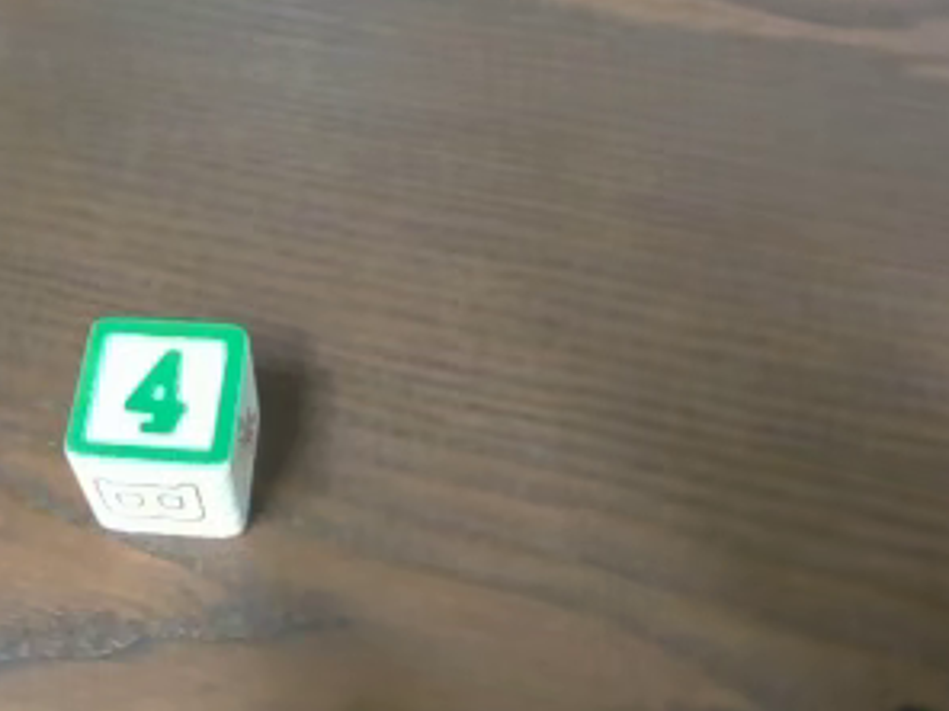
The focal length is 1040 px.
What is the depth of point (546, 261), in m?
0.239
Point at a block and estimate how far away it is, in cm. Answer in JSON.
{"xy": [158, 440], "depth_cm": 18.2}
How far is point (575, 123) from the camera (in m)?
0.261
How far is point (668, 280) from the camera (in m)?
0.236
